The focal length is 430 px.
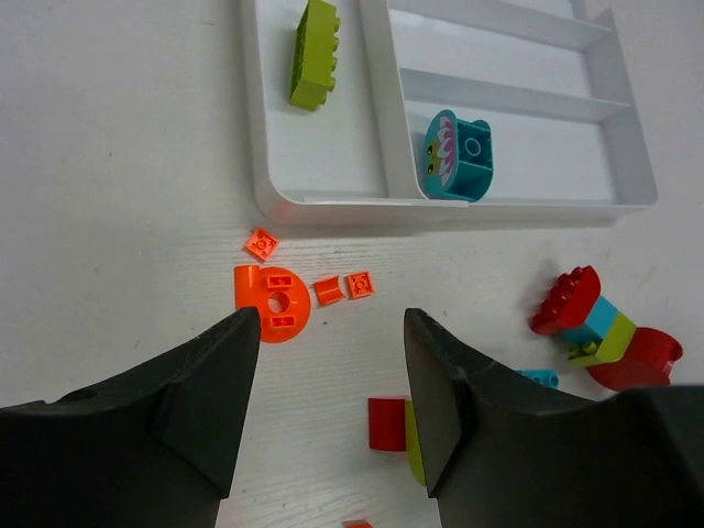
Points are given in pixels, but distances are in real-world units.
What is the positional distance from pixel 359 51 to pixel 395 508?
1.067 ft

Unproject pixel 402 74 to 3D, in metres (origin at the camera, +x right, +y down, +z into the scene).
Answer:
(0.034, -0.140, 0.306)

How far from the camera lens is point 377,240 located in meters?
0.305

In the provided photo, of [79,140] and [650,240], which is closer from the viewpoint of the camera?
[79,140]

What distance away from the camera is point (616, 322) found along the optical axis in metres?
0.329

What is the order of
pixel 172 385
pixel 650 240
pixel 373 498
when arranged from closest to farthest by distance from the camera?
pixel 172 385, pixel 373 498, pixel 650 240

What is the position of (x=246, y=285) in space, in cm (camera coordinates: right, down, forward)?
(-6.4, 0.9, 25.8)

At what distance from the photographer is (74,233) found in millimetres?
232

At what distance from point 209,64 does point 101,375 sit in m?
0.202

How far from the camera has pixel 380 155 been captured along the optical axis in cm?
31.6

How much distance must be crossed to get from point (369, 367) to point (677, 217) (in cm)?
39.5

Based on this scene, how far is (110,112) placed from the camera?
25.1 centimetres

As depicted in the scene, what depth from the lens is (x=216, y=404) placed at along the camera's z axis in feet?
0.336

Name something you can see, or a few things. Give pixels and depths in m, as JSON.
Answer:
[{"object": "lime brick", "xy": [314, 54], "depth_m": 0.274}]

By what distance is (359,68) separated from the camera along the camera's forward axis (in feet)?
1.062

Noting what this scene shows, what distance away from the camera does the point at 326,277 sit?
0.933 ft

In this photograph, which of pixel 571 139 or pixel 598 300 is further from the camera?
pixel 571 139

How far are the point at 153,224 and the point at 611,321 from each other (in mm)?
331
